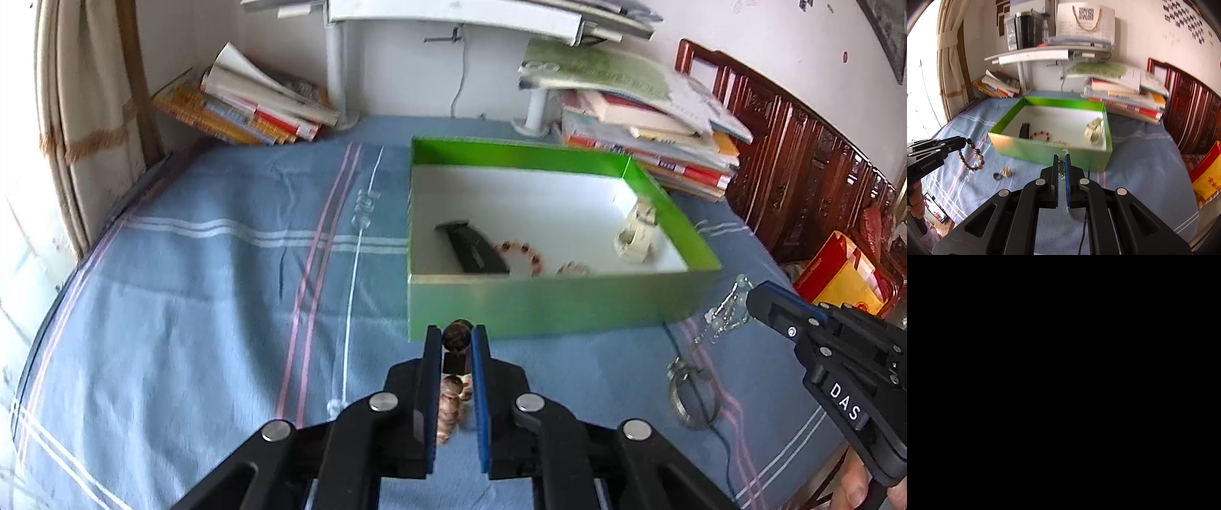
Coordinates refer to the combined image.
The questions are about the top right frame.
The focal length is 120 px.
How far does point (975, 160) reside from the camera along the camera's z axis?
0.269 m

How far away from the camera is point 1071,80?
0.623 metres

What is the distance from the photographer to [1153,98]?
13.23 inches

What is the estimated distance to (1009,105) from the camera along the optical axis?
51.6 cm

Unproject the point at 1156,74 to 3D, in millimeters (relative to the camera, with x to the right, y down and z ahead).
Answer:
(526, -295, 476)

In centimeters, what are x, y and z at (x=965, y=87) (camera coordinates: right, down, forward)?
(-53.7, -21.9, 48.1)

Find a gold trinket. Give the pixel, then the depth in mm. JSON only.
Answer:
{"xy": [1005, 171], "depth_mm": 237}

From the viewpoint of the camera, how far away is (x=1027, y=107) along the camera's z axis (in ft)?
1.397

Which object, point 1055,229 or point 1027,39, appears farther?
point 1027,39

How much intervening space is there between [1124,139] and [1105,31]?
0.423 meters

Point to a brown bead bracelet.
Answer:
(971, 156)

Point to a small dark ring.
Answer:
[997, 176]

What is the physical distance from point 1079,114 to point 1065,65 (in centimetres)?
33.6

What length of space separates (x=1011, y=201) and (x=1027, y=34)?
1.572ft

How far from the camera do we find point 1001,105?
0.524m

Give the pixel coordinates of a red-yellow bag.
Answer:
(1207,176)

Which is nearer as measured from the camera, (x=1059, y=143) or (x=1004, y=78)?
(x=1059, y=143)

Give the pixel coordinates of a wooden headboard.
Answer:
(1191, 119)

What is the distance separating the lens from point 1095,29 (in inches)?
13.63

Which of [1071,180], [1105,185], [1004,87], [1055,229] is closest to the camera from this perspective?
[1071,180]

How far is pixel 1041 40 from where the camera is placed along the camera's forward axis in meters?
0.396

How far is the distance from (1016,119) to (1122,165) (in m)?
0.337
